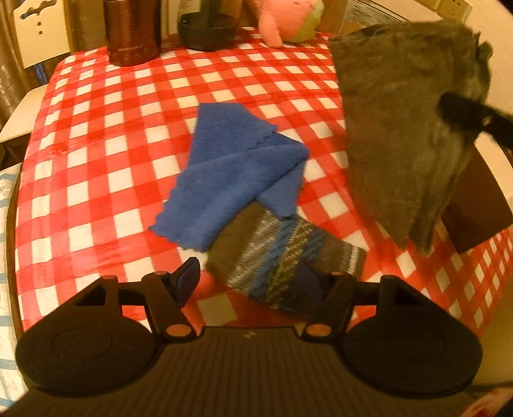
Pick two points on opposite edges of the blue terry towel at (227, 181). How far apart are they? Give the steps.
True size ≈ 11.6 cm
Endpoints: (187, 166), (296, 209)
Size in the image = √((296 - 187)² + (209 - 166)²) = 117 px
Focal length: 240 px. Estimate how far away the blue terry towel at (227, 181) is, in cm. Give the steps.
Depth = focal length × true size / size in the image = 240 × 11.6 / 117 = 23.8 cm
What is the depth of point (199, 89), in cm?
32.8
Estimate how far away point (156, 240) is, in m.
0.211
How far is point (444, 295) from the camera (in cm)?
22.1
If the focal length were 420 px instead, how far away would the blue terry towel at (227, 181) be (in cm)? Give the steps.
Depth = focal length × true size / size in the image = 420 × 11.6 / 117 = 41.6 cm
